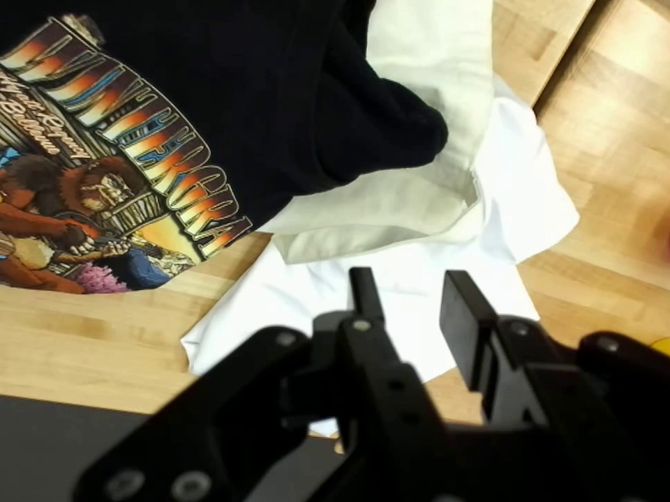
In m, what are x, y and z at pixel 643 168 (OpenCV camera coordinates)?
(0.331, -0.089, 0.557)

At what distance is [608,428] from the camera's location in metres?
0.089

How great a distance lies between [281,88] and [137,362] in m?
0.357

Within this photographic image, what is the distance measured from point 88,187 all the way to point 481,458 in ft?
1.018

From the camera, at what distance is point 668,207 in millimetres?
583

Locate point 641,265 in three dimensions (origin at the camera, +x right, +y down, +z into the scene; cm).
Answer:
(35.5, 1.7, 60.3)

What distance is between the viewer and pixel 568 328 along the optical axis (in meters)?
0.631

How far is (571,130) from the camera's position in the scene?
51.8cm

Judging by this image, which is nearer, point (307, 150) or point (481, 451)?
point (481, 451)

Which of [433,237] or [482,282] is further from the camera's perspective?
[482,282]

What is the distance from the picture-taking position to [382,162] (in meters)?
0.347

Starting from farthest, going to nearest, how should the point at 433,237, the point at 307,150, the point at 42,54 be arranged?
the point at 433,237 > the point at 307,150 > the point at 42,54

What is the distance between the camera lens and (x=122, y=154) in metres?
0.317

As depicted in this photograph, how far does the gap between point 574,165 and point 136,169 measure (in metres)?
0.433

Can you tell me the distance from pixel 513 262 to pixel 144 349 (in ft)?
1.307

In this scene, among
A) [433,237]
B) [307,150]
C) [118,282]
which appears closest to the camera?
[307,150]

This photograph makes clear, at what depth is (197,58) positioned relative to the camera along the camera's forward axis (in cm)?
29.3

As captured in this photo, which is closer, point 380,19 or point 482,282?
point 380,19

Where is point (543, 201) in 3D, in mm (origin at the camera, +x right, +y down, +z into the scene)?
(204, -49, 507)

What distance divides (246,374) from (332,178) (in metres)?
0.253

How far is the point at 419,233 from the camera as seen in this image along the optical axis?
0.458 meters

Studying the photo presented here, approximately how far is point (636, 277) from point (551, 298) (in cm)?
10.6

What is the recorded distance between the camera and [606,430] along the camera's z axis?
8.8 cm
